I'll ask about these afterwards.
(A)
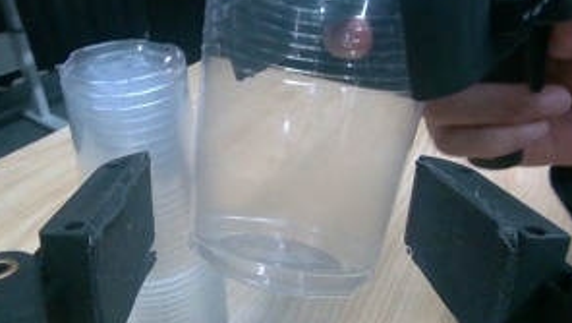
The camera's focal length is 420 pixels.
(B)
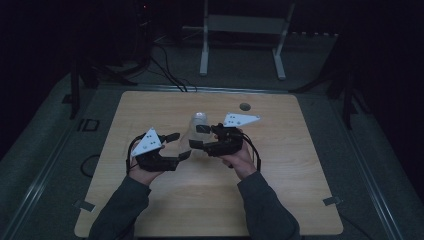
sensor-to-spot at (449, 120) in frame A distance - 19 centimeters
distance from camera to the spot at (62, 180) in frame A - 40 centimeters
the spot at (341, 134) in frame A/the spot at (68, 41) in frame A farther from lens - the spot at (68, 41) in frame A
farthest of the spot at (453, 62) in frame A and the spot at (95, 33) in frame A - the spot at (95, 33) in frame A
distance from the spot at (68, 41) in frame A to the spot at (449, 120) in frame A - 241 centimeters
